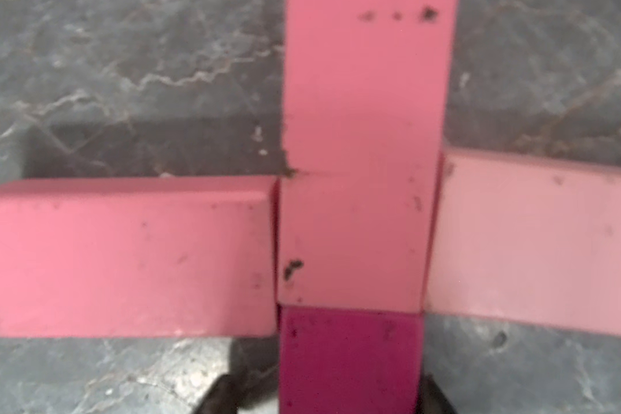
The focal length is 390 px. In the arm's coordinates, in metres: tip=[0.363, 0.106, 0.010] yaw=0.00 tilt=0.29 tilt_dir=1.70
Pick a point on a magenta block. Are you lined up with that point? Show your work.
Magenta block: at (348, 413)
Where the gripper would land: (332, 394)
Gap right in the picture ≈ 0.004 m
Gap up in the picture ≈ 0.007 m (as if seen from straight overhead; perspective puts the point's pixel below the landing spot)
Picture right, in the arm's axes = (cos(yaw), sin(yaw)) = (cos(0.00), sin(0.00)) = (1.000, 0.000)
Picture up, in the arm's axes = (-sin(yaw), cos(yaw)) = (0.000, 1.000)
Move = gap right × picture right + gap up × picture up = 0.004 × (1.000, 0.000) + 0.007 × (0.000, 1.000) = (0.004, 0.007) m
New position = tip + move = (0.363, 0.106) + (0.004, 0.007) = (0.367, 0.113) m
Distance to move = √(0.004² + 0.007²) = 0.008 m
Lined up (within 0.02 m)? 0.008 < 0.02, so yes
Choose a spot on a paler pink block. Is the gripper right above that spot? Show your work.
Paler pink block: at (595, 246)
Where the gripper would land: (332, 394)
Gap right in the picture ≈ 0.050 m
Gap up in the picture ≈ 0.041 m
Picture right, in the arm's axes = (cos(yaw), sin(yaw)) = (cos(0.00), sin(0.00)) = (1.000, 0.000)
Picture up, in the arm's axes = (-sin(yaw), cos(yaw)) = (0.000, 1.000)
Move = gap right × picture right + gap up × picture up = 0.050 × (1.000, 0.000) + 0.041 × (0.000, 1.000) = (0.050, 0.041) m
New position = tip + move = (0.363, 0.106) + (0.050, 0.041) = (0.413, 0.147) m
Distance to move = √(0.050² + 0.041²) = 0.065 m
Lined up (within 0.02 m)? 0.065 ≥ 0.02, so no
